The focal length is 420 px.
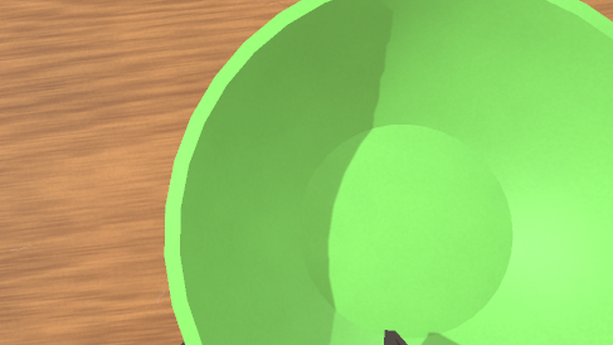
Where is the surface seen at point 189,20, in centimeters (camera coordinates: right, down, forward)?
(-3.4, -4.4, 12.1)

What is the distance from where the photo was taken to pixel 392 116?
11.2cm

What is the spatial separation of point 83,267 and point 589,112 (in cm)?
13.0

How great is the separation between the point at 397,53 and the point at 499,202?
0.047 metres

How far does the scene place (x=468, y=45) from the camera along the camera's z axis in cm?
9.9

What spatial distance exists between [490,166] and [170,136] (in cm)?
8.7

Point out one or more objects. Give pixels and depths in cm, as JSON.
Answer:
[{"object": "bowl", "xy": [437, 203], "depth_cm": 11.0}]

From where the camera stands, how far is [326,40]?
0.094 meters

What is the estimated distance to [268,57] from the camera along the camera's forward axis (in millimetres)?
87

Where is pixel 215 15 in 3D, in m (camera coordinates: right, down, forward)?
(-0.026, -0.046, 0.121)

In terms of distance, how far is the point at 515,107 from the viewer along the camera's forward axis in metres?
0.104

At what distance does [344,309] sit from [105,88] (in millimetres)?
90

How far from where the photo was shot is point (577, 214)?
0.101 meters

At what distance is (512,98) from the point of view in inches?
4.06

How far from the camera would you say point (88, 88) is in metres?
0.118
